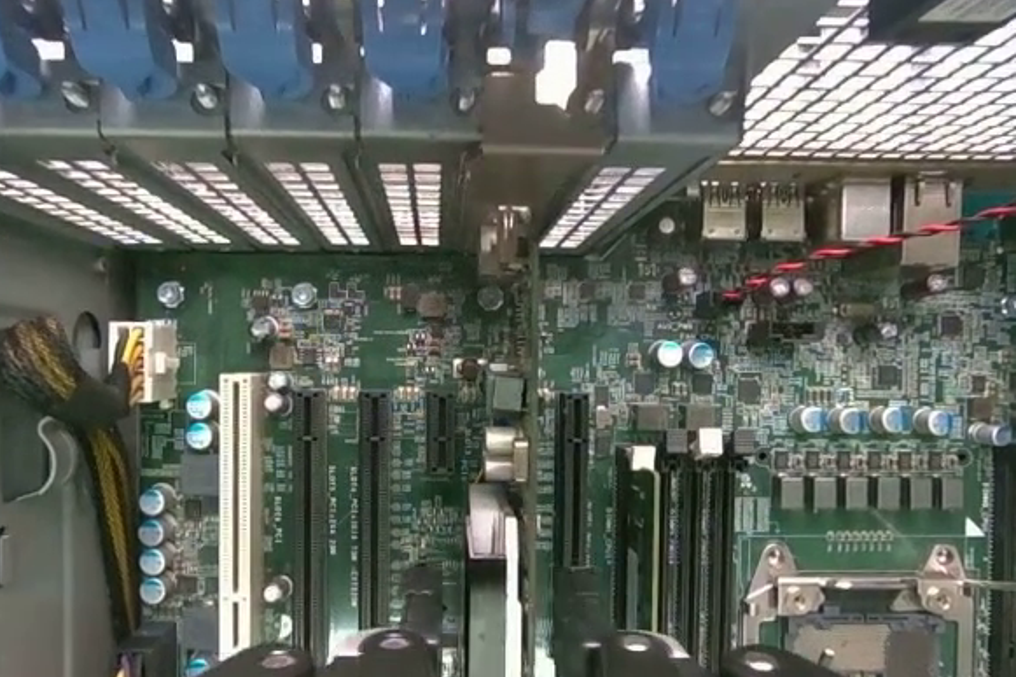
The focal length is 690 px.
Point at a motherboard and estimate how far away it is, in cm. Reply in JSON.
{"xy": [765, 457], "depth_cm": 22.0}
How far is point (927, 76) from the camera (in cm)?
13.0
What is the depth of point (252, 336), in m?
0.21
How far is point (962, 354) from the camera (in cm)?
22.2
